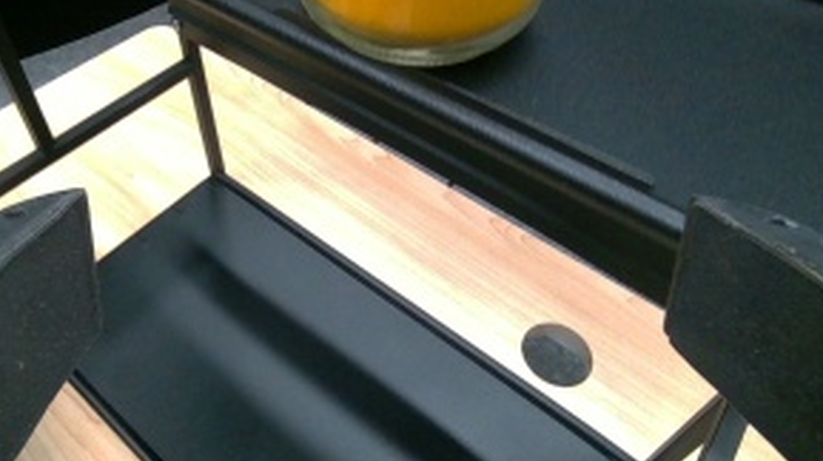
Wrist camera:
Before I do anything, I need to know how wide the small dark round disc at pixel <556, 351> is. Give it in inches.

Around 1.8 inches across.

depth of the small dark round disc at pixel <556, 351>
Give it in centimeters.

The small dark round disc at pixel <556, 351> sits about 41.8 centimeters away.

